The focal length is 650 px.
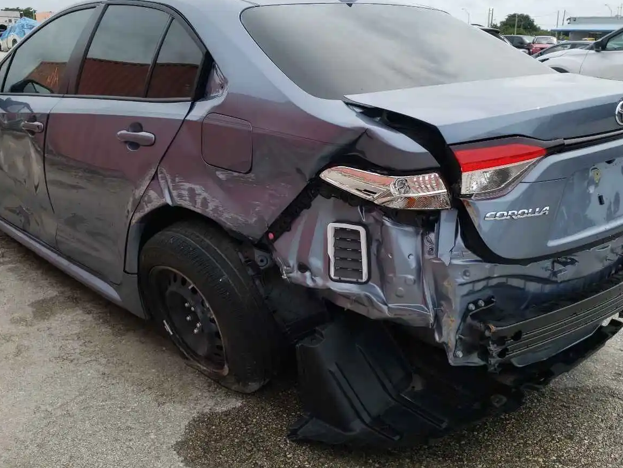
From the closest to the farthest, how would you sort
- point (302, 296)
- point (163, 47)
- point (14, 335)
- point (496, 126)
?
1. point (496, 126)
2. point (302, 296)
3. point (163, 47)
4. point (14, 335)

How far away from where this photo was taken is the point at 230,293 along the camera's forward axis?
95.6 inches

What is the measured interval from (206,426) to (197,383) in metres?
0.33

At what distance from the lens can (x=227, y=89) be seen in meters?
2.40

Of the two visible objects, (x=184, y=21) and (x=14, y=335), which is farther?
(x=14, y=335)

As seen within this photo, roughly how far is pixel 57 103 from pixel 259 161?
160 cm

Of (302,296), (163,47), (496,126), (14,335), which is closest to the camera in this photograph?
(496,126)

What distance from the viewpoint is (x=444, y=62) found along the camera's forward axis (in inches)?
106

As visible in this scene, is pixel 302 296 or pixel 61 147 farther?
pixel 61 147

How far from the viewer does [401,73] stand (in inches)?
98.1

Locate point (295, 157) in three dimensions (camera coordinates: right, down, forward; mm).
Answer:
(-54, -250, 2110)

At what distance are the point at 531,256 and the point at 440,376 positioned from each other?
1.86 ft

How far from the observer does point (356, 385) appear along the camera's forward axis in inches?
88.6

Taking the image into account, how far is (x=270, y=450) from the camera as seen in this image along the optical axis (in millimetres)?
2417

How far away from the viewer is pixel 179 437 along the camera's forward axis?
2.50m

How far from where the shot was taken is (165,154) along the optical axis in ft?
8.52

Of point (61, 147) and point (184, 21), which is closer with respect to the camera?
point (184, 21)

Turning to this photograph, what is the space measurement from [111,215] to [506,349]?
1.85 m

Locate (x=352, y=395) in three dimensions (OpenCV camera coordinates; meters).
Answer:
(0.14, 0.55, 2.24)

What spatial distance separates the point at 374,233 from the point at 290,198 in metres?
0.33

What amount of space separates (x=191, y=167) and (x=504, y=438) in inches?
62.2

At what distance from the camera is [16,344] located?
3219mm

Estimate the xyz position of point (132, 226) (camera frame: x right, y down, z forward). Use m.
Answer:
(-0.79, -0.03, 2.86)
